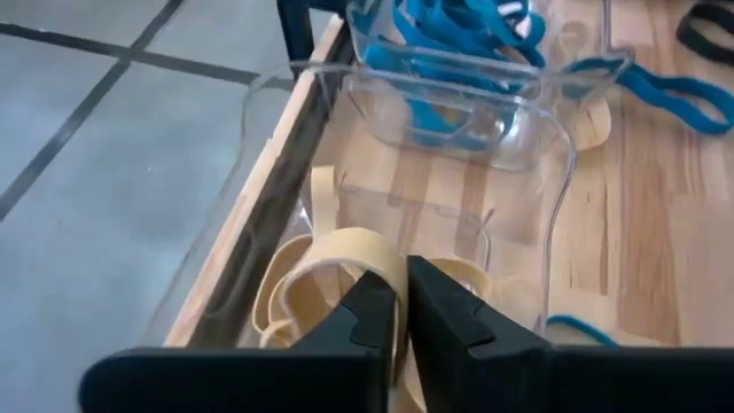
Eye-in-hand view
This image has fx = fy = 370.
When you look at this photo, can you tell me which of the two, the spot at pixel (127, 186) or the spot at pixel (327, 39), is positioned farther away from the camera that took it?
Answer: spot at pixel (127, 186)
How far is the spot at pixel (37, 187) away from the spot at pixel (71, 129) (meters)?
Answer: 0.27
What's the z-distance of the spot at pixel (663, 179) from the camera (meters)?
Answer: 0.29
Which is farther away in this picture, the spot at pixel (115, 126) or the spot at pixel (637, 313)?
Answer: spot at pixel (115, 126)
